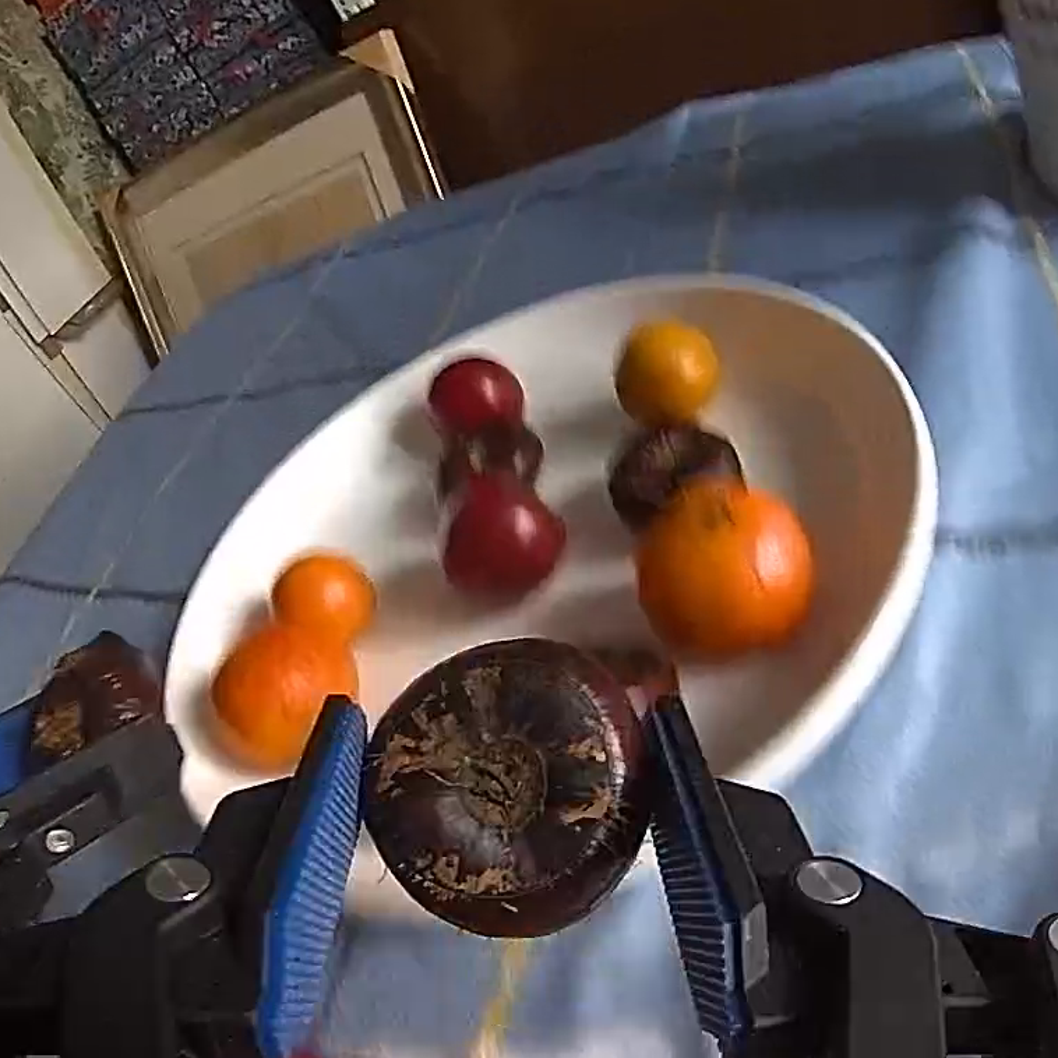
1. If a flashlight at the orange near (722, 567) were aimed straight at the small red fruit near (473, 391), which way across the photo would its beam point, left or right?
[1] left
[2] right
1
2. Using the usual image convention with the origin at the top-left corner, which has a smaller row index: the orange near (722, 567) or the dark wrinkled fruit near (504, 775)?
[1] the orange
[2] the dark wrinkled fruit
1
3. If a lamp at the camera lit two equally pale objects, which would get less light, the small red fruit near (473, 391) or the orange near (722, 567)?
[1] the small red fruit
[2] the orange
1
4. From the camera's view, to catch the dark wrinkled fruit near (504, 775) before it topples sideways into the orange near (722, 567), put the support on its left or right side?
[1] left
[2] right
2
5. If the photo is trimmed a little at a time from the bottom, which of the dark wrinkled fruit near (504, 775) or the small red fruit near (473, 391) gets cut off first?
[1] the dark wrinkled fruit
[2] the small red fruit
1
